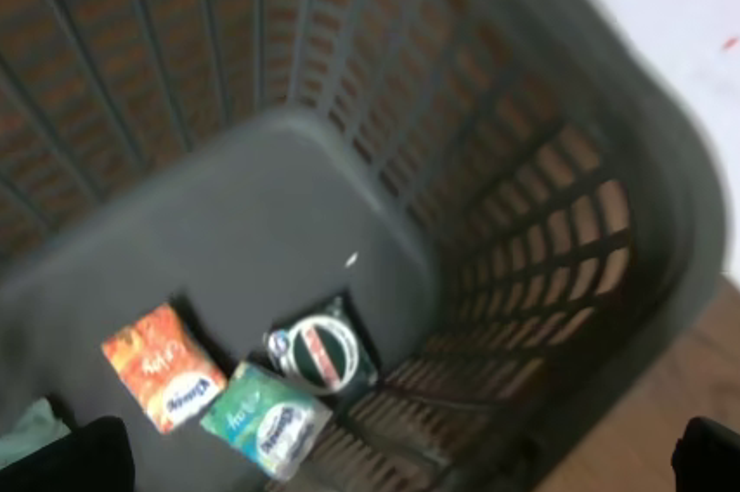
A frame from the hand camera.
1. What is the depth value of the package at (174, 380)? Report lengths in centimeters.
About 37.2 centimeters
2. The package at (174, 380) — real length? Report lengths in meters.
About 0.074 meters
